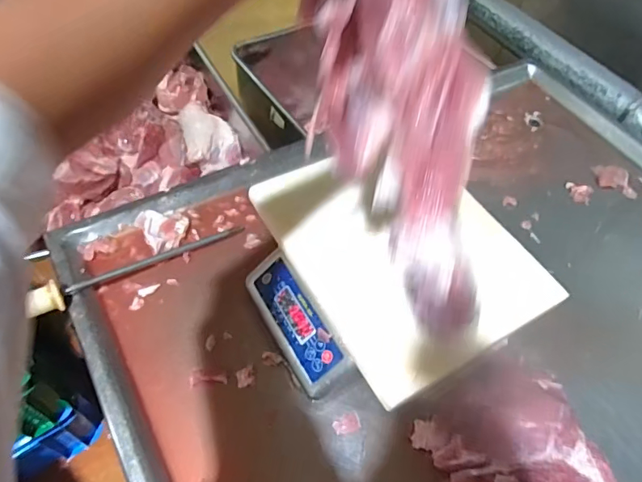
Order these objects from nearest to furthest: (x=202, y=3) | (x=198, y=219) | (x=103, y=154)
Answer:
(x=202, y=3)
(x=198, y=219)
(x=103, y=154)

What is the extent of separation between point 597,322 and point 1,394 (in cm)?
82.1

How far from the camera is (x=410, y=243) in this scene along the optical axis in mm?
332

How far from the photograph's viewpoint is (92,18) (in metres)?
0.238

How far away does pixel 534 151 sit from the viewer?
1.012m

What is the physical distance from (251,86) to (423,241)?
48.45 inches

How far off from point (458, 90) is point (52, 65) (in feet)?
0.801

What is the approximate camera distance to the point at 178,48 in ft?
0.948

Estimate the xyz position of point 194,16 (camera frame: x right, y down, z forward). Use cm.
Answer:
(-7.4, -13.1, 27.8)

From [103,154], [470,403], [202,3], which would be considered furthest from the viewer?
[103,154]

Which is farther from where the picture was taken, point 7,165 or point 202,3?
point 202,3

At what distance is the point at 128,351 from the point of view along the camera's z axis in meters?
0.695

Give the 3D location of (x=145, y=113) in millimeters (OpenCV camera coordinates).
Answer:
(-481, -350, 1305)

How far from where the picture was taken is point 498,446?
0.605 metres

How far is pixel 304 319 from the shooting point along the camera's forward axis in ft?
2.237

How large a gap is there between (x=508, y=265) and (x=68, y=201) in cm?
110.2

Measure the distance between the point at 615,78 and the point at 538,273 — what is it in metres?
1.032

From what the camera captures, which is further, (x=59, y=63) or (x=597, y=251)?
(x=597, y=251)

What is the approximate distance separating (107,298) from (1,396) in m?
0.579

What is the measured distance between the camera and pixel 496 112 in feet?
3.499

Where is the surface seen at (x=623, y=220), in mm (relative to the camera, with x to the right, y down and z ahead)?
(578, -39, 907)

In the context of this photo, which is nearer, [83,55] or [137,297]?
[83,55]

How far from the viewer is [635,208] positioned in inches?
36.47
